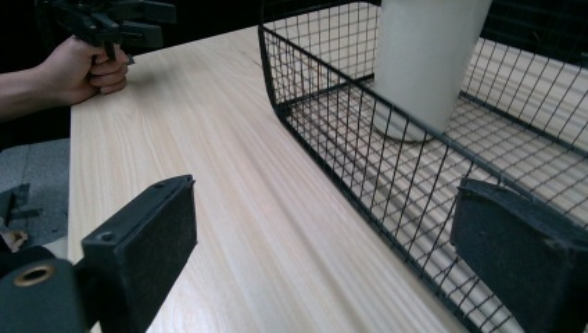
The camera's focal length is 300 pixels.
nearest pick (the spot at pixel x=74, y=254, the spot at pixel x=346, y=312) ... The spot at pixel x=346, y=312
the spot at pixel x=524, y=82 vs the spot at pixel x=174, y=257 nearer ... The spot at pixel x=174, y=257
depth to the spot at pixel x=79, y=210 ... 0.265 m
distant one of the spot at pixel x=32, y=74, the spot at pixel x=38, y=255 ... The spot at pixel x=32, y=74
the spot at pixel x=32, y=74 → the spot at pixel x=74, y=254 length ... 0.270 m
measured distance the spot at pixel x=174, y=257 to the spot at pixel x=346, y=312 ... 0.140 m
